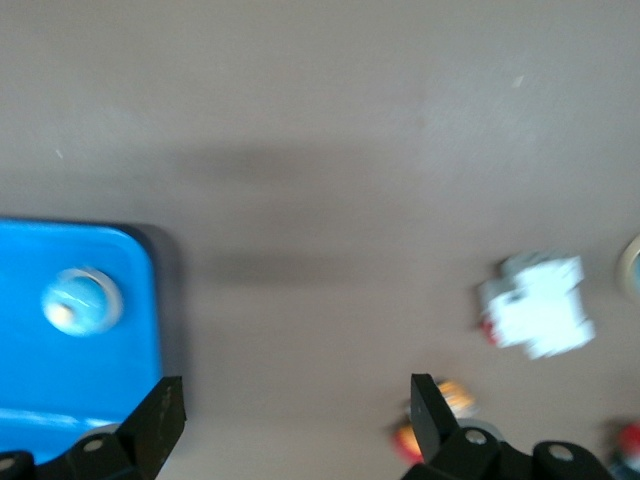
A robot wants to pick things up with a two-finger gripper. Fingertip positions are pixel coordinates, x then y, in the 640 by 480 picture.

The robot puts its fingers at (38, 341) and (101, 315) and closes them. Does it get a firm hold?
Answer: No

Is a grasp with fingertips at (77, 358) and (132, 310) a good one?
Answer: No

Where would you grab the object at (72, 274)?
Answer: [[60, 275], [108, 334]]

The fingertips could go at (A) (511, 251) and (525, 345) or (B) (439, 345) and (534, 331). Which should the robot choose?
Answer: A

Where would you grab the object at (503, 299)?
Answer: [[474, 323], [576, 290]]

